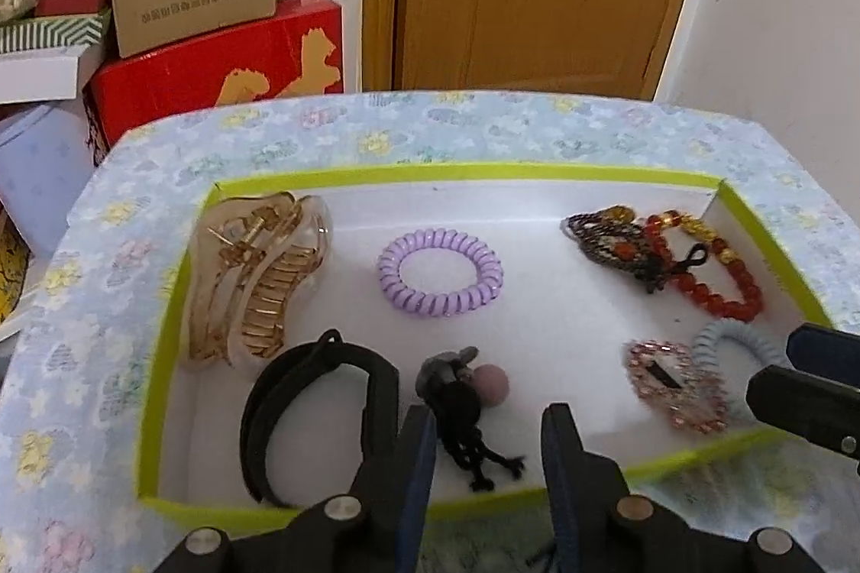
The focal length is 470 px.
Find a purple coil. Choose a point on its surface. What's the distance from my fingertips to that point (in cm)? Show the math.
Where the fingertips would meet: at (485, 418), depth ≈ 13.1 cm
Purple coil: at (426, 304), depth ≈ 19.4 cm
Forward = object depth − fingertip depth = 19.4 − 13.1 = 6.3 cm
Right of the fingertips ≈ -2.4 cm
Down from the fingertips ≈ -3.1 cm
Total distance = √(forward² + right² + down²) = √(6.3² + (-2.4)² + (-3.1)²) = 7.4 cm
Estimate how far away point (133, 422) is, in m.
0.142
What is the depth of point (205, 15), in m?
0.484
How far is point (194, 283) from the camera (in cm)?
14.4
